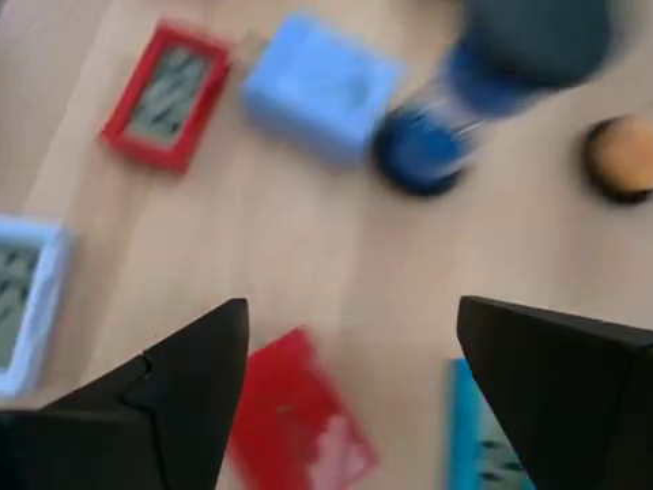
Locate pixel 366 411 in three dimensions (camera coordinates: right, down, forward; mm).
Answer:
(16, 69, 183)

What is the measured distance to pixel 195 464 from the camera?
72 millimetres

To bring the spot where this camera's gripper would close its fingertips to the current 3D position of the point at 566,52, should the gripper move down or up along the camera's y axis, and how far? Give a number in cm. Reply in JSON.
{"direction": "up", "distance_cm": 6.8}

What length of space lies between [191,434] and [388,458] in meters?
0.132

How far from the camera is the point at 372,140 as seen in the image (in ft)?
0.678

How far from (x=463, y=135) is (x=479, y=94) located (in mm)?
45

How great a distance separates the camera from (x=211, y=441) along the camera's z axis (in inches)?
3.12

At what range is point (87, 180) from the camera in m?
0.187

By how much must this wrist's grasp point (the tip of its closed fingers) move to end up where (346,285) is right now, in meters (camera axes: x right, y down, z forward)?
(0.000, 0.000, 0.084)

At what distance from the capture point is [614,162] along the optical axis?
211 mm

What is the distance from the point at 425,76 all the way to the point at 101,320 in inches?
7.39

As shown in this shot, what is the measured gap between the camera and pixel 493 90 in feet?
0.425

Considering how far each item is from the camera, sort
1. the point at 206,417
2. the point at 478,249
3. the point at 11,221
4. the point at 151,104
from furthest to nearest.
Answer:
the point at 478,249
the point at 151,104
the point at 11,221
the point at 206,417

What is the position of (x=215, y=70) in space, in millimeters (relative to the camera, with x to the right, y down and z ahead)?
(-49, -77, 193)

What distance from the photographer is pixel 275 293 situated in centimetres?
18.8

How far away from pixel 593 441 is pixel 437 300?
0.441 ft

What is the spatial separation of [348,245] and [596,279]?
0.396 feet

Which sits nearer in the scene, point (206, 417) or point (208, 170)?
point (206, 417)

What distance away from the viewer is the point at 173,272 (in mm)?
184

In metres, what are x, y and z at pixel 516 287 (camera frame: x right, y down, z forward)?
(0.087, 0.020, 0.205)

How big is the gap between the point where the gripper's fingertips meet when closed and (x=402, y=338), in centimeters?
8.9

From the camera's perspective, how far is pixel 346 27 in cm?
22.3

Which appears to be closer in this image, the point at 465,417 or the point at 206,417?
the point at 206,417

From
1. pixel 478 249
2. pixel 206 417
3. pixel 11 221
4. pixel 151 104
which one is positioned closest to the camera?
pixel 206 417

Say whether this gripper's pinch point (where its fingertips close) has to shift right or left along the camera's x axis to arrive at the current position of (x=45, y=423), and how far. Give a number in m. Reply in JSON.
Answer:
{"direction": "left", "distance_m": 0.033}

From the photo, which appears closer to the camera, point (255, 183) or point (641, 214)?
point (255, 183)

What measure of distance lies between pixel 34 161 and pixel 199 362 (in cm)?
16.3
